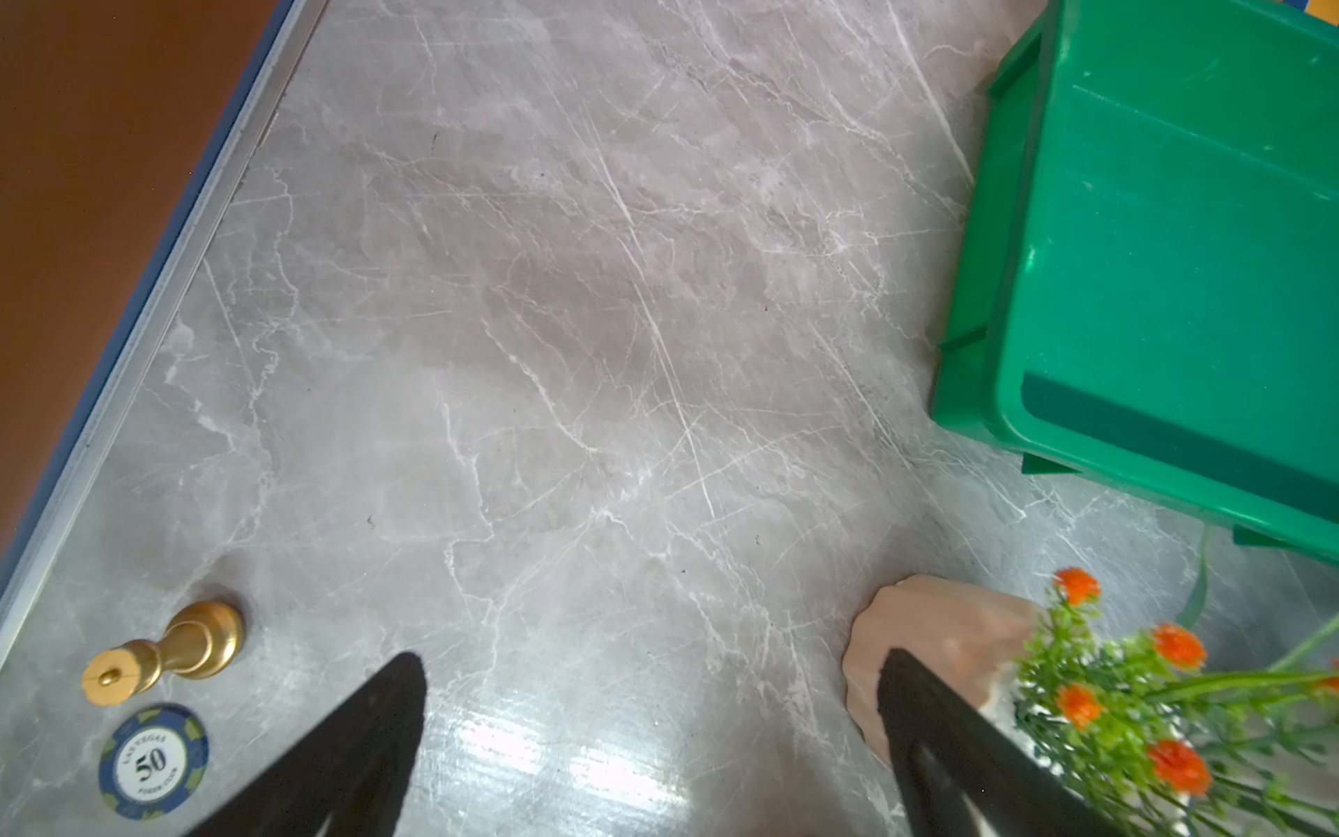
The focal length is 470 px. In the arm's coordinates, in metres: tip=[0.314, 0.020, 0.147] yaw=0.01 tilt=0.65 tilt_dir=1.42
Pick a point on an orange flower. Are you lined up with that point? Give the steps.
Orange flower: pixel (1178, 646)
Where the gripper would land if lowered straight down: (624, 573)
Offset right in the picture ~ 0.113 m
Offset up in the picture ~ 0.003 m
Picture right, in the arm's axes = (cos(yaw), sin(yaw)) = (cos(0.01), sin(0.01)) = (1.000, 0.010)
Picture up, in the arm's axes = (-sin(yaw), cos(yaw)) = (-0.010, 1.000)
Move = offset right * picture right + offset up * picture up = 0.113 * (1.000, 0.010) + 0.003 * (-0.010, 1.000) = (0.113, 0.004) m
Target = tip + move = (0.314, 0.020) + (0.113, 0.004) = (0.427, 0.024) m
Distance to move = sqrt(0.113**2 + 0.004**2) = 0.113 m
Lined up (within 0.02 m)? 0.113 >= 0.02, so no
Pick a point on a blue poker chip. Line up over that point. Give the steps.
Blue poker chip: pixel (155, 751)
Where the gripper would land if lowered straight down: (624, 573)
Offset right in the picture ~ -0.194 m
Offset up in the picture ~ -0.063 m
Picture right, in the arm's axes = (cos(yaw), sin(yaw)) = (cos(0.01), sin(0.01)) = (1.000, 0.010)
Picture up, in the arm's axes = (-sin(yaw), cos(yaw)) = (-0.010, 1.000)
Move = offset right * picture right + offset up * picture up = -0.194 * (1.000, 0.010) + (-0.063) * (-0.010, 1.000) = (-0.193, -0.065) m
Target = tip + move = (0.314, 0.020) + (-0.193, -0.065) = (0.121, -0.045) m
Distance to move = sqrt((-0.193)**2 + (-0.065)**2) = 0.204 m
Already lined up (within 0.02 m)? 0.204 >= 0.02, so no
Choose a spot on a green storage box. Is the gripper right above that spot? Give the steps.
Green storage box: pixel (1141, 344)
Where the gripper would land if lowered straight down: (624, 573)
Offset right in the picture ~ 0.294 m
Offset up in the picture ~ 0.113 m
Picture right, in the arm's axes = (cos(yaw), sin(yaw)) = (cos(0.01), sin(0.01)) = (1.000, 0.010)
Picture up, in the arm's axes = (-sin(yaw), cos(yaw)) = (-0.010, 1.000)
Move = offset right * picture right + offset up * picture up = 0.294 * (1.000, 0.010) + 0.113 * (-0.010, 1.000) = (0.293, 0.116) m
Target = tip + move = (0.314, 0.020) + (0.293, 0.116) = (0.607, 0.136) m
Distance to move = sqrt(0.293**2 + 0.116**2) = 0.315 m
Lined up (within 0.02 m)? 0.315 >= 0.02, so no
